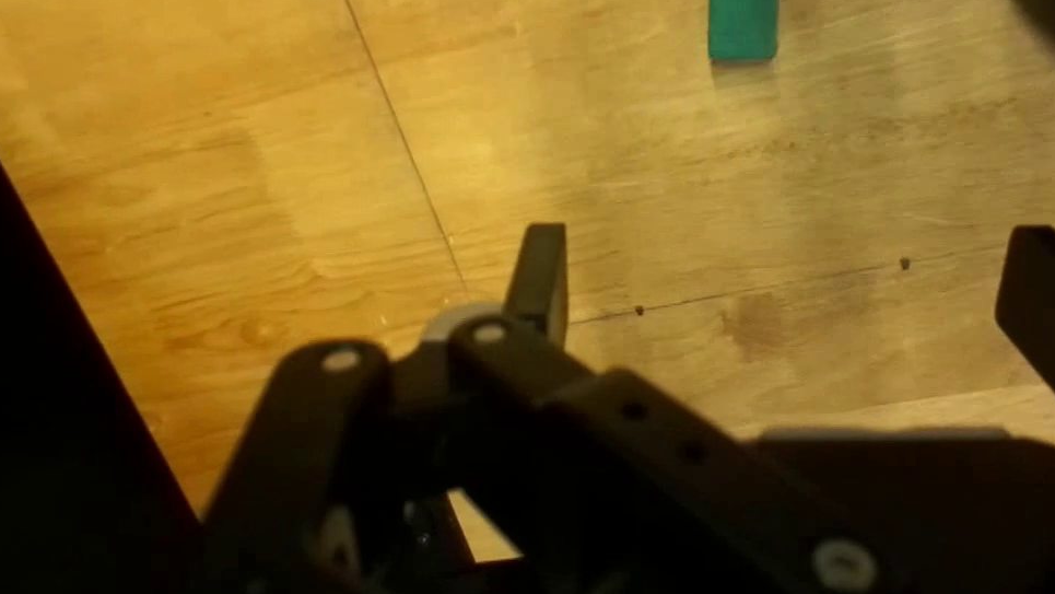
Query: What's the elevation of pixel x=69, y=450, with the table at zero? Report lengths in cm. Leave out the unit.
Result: 2.9
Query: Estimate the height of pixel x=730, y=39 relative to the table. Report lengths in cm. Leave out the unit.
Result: 3.4
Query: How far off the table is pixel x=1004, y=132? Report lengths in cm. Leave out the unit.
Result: 0.0
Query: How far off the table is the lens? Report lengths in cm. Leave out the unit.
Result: 38.4
